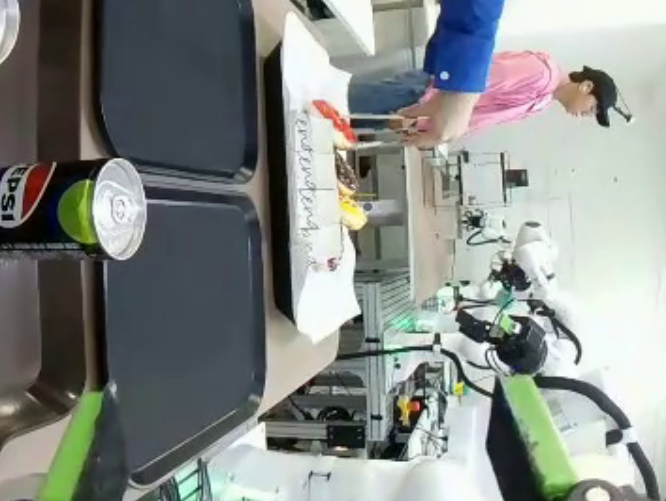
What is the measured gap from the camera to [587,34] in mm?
3743

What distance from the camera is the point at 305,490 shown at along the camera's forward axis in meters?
1.058

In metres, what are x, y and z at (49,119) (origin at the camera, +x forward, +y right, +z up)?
(0.435, -0.195, 0.089)

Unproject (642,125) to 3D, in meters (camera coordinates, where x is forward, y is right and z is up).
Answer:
(4.099, 2.040, 0.790)

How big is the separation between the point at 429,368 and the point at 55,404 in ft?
8.179

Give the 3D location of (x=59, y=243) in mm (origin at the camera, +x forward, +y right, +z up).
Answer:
(318, -135, 2)

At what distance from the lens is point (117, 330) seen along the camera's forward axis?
0.531 metres

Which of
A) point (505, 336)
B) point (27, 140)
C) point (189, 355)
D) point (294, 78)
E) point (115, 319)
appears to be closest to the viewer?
point (27, 140)

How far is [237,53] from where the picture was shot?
0.793 m

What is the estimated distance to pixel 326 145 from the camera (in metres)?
0.954

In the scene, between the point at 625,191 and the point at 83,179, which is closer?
the point at 83,179

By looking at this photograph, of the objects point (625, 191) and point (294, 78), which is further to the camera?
point (625, 191)

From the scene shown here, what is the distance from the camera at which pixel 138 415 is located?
555mm

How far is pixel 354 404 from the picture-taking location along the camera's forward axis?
8.731 ft

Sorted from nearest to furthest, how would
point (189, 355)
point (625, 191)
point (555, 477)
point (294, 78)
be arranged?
point (555, 477), point (189, 355), point (294, 78), point (625, 191)

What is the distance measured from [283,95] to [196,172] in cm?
24.3

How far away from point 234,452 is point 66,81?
80.2cm

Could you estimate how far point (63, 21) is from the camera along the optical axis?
43.3 cm

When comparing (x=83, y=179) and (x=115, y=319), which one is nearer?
(x=83, y=179)

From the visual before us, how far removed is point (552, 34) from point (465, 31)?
3223mm

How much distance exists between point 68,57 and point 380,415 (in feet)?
7.623

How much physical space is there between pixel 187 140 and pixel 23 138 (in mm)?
254

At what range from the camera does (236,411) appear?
76.0cm
